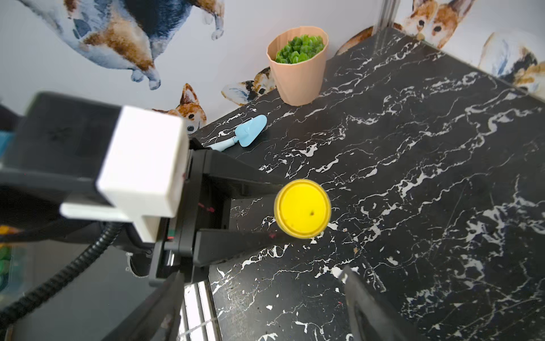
<question>Give your best guess for how wide the lid is. Tell me briefly.</question>
<answer>The lid: about 3.4 cm.</answer>
<question>How far from the camera would you say the lid is? Tell me briefly.</question>
<answer>Depth: 11.4 cm.</answer>
